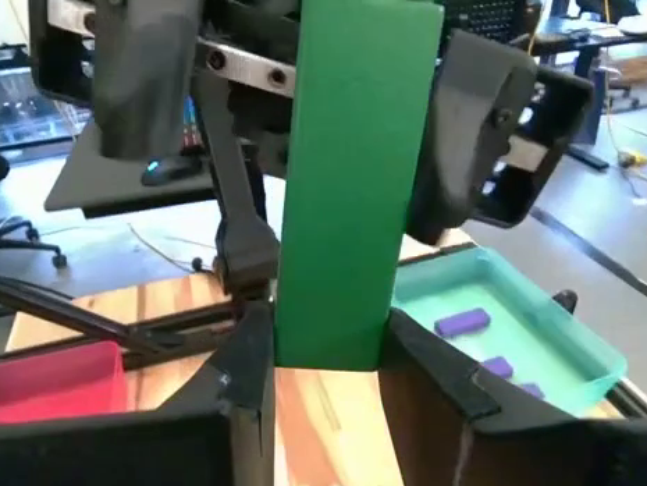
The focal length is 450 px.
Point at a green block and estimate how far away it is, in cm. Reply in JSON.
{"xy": [368, 49], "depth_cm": 7.6}
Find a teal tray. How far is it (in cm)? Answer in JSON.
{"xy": [562, 359], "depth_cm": 56.3}
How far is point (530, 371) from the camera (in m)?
0.563
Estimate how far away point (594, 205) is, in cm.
260.5
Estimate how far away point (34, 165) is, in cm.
330.9
